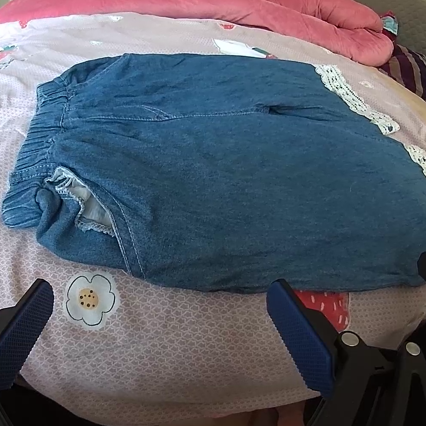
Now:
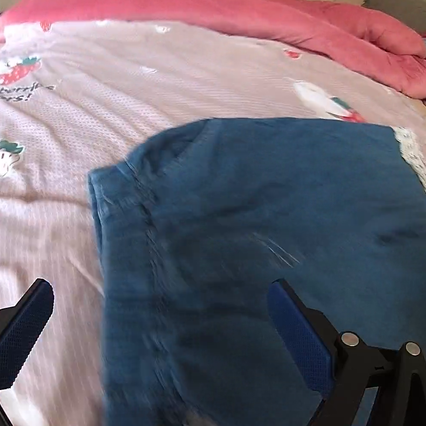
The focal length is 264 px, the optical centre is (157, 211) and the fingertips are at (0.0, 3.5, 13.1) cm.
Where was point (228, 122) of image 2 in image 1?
[138, 55]
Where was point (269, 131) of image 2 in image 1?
[174, 60]
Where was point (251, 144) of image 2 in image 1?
[154, 66]
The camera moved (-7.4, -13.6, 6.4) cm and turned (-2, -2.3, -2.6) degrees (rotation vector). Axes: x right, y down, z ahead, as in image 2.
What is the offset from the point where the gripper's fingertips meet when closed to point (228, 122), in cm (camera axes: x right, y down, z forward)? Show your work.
Match in image 1: (138, 55)
Lens distortion: too large to triangulate
Estimated depth: about 24.5 cm
Right of the camera: about 7.0 cm
Down from the camera: about -8.8 cm
From the fingertips = (right, down, depth) - fingertips = (7.0, -8.8, 24.5) - (0.0, 3.5, 13.1) = (7.0, -12.3, 11.4) cm
Would the fingertips close on that exact spot? no
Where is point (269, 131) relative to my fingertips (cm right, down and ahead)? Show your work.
Match in image 1: (174, 60)
Lens distortion: too large to triangulate
Estimated depth: about 25.8 cm
Right of the camera: about 12.1 cm
Down from the camera: about -8.6 cm
From the fingertips = (right, down, depth) - fingertips = (12.1, -8.6, 25.8) - (0.0, 3.5, 13.1) = (12.1, -12.1, 12.7) cm
Would the fingertips close on that exact spot? no
